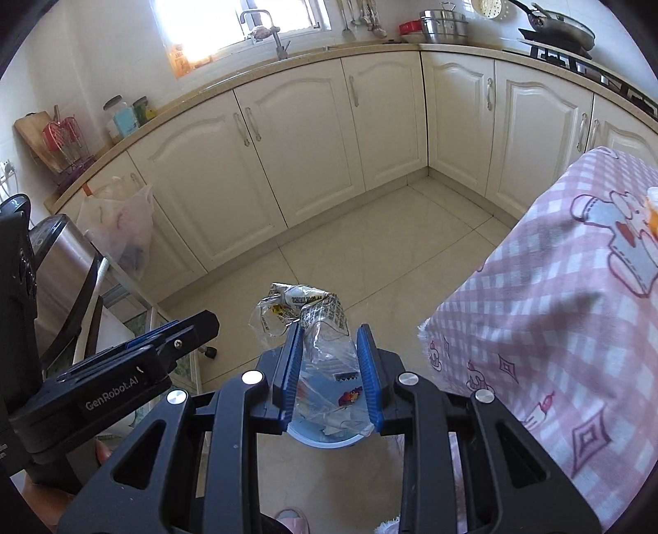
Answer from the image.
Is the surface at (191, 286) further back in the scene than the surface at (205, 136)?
Yes
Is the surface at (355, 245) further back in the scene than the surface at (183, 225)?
Yes
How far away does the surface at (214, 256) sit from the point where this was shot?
Around 41 in
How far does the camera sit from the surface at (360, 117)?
Around 37 in
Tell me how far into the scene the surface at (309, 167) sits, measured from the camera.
Around 39 in
